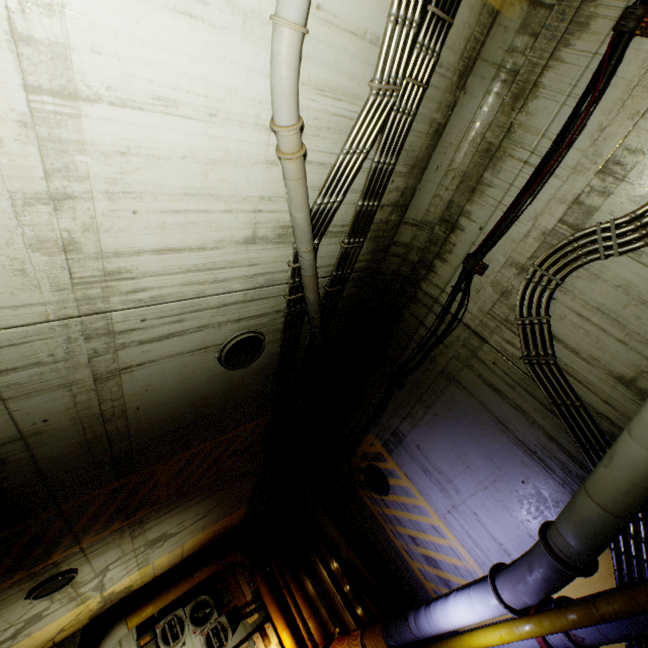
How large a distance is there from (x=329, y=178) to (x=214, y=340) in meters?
2.80

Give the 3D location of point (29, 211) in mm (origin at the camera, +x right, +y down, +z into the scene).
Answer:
(-2346, -900, 2584)

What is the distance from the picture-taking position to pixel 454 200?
5.32 m

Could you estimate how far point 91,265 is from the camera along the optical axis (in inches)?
123

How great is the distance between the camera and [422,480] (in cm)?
716

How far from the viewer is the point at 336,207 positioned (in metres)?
4.32

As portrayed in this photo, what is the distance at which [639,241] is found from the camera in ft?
12.2

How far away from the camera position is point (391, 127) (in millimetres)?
4020

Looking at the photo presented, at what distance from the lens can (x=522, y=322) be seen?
4.86 metres

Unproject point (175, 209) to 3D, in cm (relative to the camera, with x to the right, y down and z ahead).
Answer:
(-149, -115, 325)

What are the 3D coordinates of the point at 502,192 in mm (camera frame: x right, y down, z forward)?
(2620, -1922, 4750)

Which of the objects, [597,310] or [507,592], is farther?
[507,592]

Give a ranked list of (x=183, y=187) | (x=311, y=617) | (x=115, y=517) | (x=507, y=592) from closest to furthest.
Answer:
(x=183, y=187) → (x=507, y=592) → (x=115, y=517) → (x=311, y=617)

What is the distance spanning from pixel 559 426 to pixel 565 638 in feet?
9.66

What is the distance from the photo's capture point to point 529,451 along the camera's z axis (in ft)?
17.2

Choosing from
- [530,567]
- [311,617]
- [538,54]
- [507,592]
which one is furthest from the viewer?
[311,617]

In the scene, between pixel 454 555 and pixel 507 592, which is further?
pixel 454 555

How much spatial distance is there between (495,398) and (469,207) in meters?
3.20

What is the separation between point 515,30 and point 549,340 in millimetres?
4086

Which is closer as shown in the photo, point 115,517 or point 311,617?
point 115,517

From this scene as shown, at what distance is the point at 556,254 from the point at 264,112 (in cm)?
404

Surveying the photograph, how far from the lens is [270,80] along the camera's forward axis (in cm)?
287

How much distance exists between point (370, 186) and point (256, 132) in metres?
1.87
